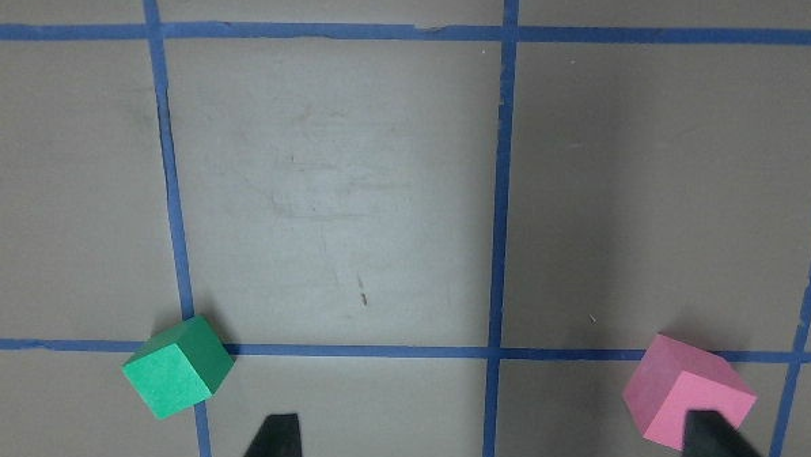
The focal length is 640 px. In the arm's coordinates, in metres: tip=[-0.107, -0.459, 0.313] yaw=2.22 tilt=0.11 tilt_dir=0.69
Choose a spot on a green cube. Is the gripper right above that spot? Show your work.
Green cube: pixel (177, 371)
Going straight down, the gripper lands at: (468, 186)
Gap right in the image ≈ -0.208 m
Gap up in the image ≈ -0.119 m
Image right, in the arm's axes = (cos(yaw), sin(yaw)) = (cos(2.22), sin(2.22)) = (-0.605, 0.797)
Image up, in the arm's axes = (-sin(yaw), cos(yaw)) = (-0.797, -0.605)
Move = gap right × image right + gap up × image up = -0.208 × (-0.605, 0.797) + (-0.119) × (-0.797, -0.605) = (0.221, -0.094) m
Goal = tip + move = (-0.107, -0.459) + (0.221, -0.094) = (0.114, -0.553) m
Distance to move = √(0.221² + (-0.094)²) = 0.240 m
Lined up (within 0.02 m)? 0.240 ≥ 0.02, so no
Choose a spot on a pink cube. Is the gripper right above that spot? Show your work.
Pink cube: pixel (681, 378)
Going straight down, the gripper lands at: (468, 186)
Gap right in the image ≈ 0.145 m
Gap up in the image ≈ -0.126 m
Image right, in the arm's axes = (cos(yaw), sin(yaw)) = (cos(2.22), sin(2.22)) = (-0.605, 0.797)
Image up, in the arm's axes = (-sin(yaw), cos(yaw)) = (-0.797, -0.605)
Move = gap right × image right + gap up × image up = 0.145 × (-0.605, 0.797) + (-0.126) × (-0.797, -0.605) = (0.013, 0.192) m
Goal = tip + move = (-0.107, -0.459) + (0.013, 0.192) = (-0.094, -0.267) m
Distance to move = √(0.013² + 0.192²) = 0.192 m
Lined up (within 0.02 m)? 0.192 ≥ 0.02, so no
